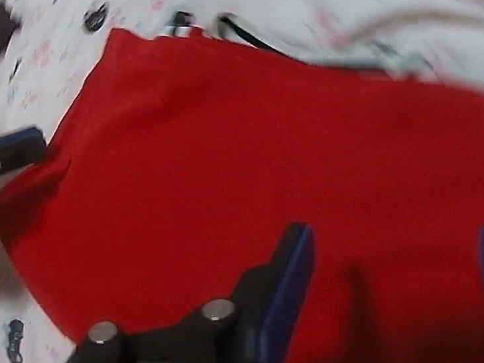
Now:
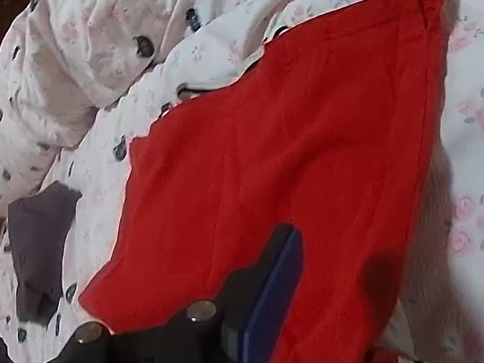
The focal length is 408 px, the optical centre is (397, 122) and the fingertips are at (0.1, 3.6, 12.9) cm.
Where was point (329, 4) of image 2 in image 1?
out of view
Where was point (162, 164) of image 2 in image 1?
[161, 101]
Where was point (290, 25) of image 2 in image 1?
[432, 63]
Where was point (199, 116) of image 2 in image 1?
[242, 76]
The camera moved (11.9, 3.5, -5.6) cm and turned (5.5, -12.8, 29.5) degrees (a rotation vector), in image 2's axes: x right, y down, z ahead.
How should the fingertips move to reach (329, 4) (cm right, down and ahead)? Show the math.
Same point in image 1: out of view, so can't triangulate
Depth by eye: about 25.3 cm
Right of the camera: about -4.4 cm
Down from the camera: about -7.6 cm
From the fingertips = (right, down, depth) - fingertips = (-4.4, -7.6, 25.3) - (0.1, 3.6, 12.9) = (-4.5, -11.2, 12.4) cm
Is that point where the fingertips would close? no
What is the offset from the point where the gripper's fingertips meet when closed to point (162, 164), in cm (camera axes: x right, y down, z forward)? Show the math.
Same point in image 1: (161, 101)
Lens distortion: too large to triangulate
Depth by eye: about 30.2 cm
Right of the camera: about -19.8 cm
Down from the camera: about 3.5 cm
From the fingertips = (right, down, depth) - fingertips = (-19.8, 3.5, 30.2) - (0.1, 3.6, 12.9) = (-19.9, -0.1, 17.3) cm
Is that point where the fingertips would close? no
